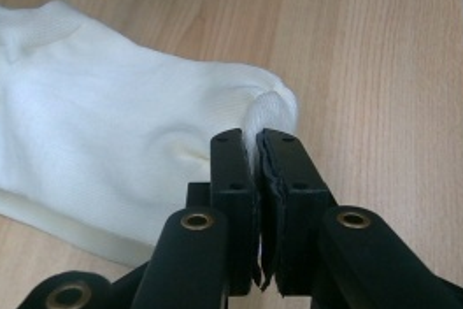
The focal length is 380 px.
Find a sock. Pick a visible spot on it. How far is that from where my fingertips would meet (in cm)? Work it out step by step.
Where the fingertips would meet: at (243, 155), depth ≈ 10.8 cm
Sock: at (51, 122), depth ≈ 14.8 cm
Forward = object depth - fingertip depth = 14.8 - 10.8 = 4.0 cm
Right of the fingertips ≈ -7.3 cm
Down from the fingertips ≈ -1.5 cm
Total distance = √(forward² + right² + down²) = √(4.0² + (-7.3)² + (-1.5)²) = 8.5 cm
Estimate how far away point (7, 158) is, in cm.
14.9
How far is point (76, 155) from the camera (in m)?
0.14
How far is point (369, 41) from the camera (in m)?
0.17
